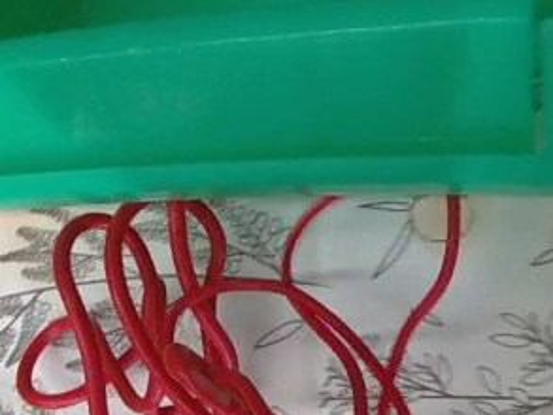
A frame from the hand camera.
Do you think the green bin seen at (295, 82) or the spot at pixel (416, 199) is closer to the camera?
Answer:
The green bin seen at (295, 82)
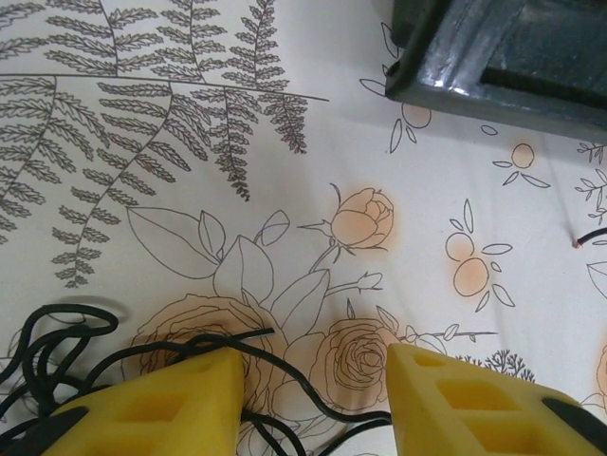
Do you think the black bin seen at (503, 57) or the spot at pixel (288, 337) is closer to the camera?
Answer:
The black bin seen at (503, 57)
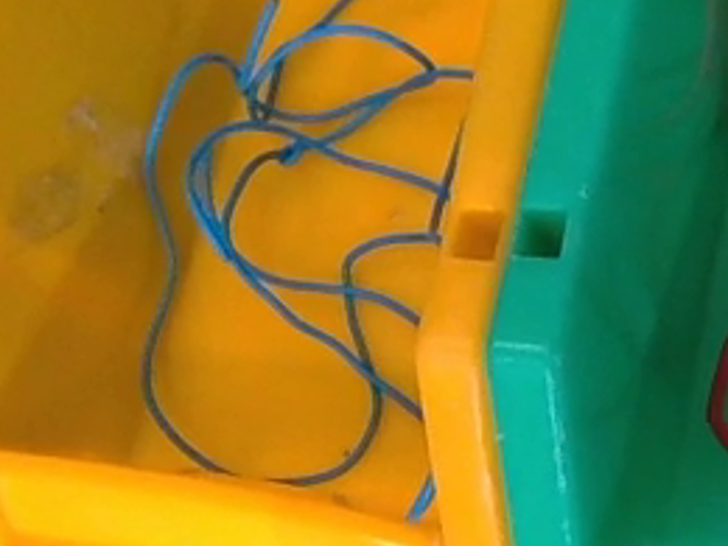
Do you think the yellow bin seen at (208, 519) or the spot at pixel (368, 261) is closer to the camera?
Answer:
The yellow bin seen at (208, 519)
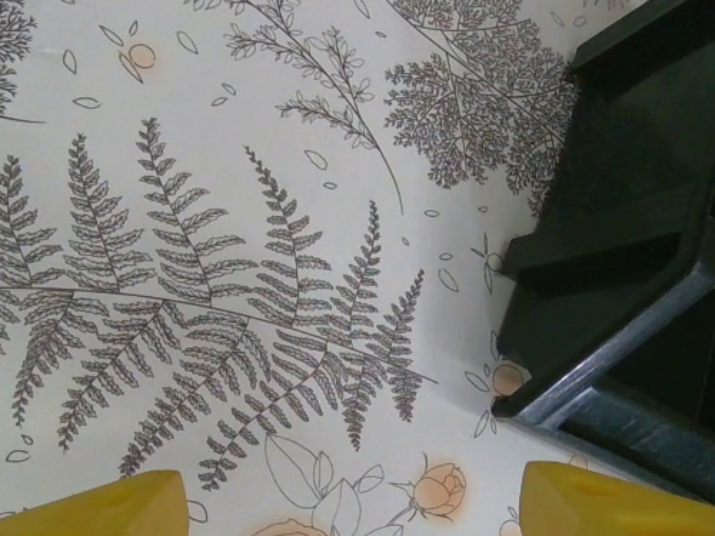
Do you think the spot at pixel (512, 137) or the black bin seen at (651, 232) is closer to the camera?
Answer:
The black bin seen at (651, 232)
